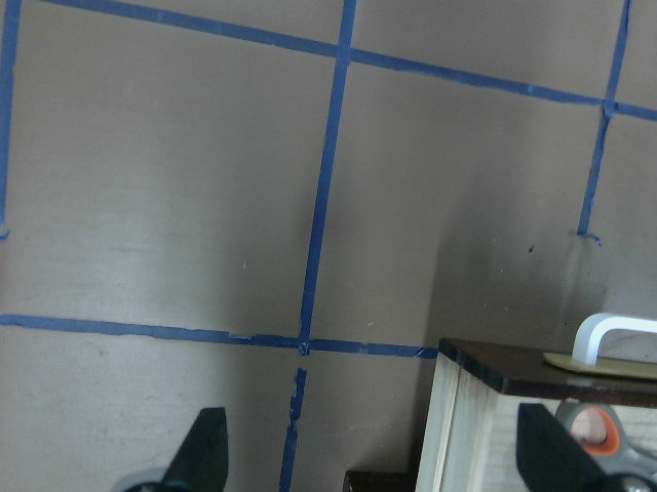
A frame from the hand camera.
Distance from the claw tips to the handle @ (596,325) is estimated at 187 mm.
